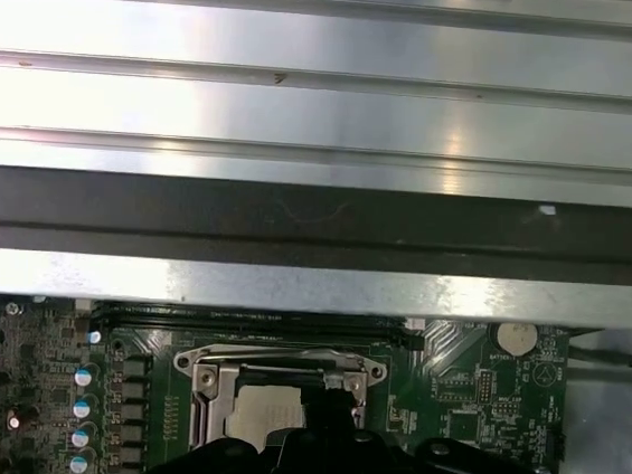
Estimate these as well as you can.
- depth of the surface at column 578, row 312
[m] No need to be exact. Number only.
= 0.07
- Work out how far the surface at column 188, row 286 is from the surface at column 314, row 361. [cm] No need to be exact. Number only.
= 16
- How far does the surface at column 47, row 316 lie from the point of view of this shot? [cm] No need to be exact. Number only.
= 21
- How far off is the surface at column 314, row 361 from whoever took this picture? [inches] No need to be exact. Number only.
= 8
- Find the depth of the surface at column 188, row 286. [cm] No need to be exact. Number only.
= 6
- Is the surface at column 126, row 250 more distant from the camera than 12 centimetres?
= nope
